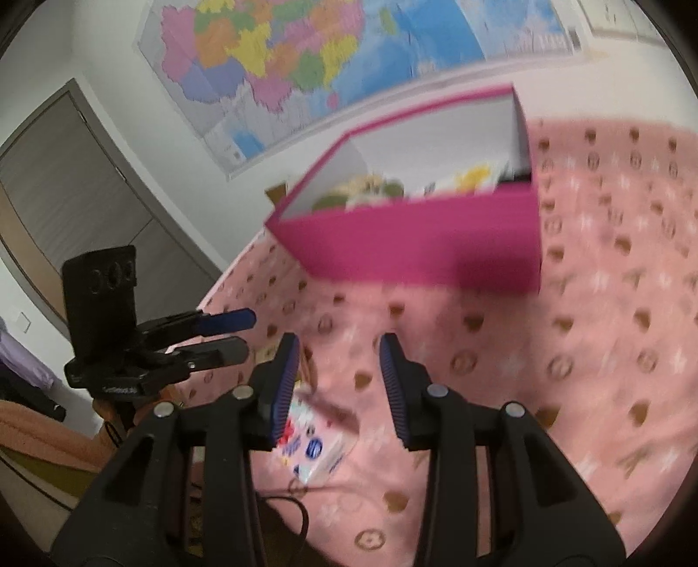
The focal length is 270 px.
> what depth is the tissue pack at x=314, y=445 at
6.6 inches from the camera.
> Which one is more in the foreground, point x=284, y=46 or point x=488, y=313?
Point x=488, y=313 is in front.
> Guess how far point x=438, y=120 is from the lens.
Maybe 12.7 inches.
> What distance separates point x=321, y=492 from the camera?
6.3 inches, roughly.
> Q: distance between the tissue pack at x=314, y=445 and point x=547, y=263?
Around 9.7 inches.
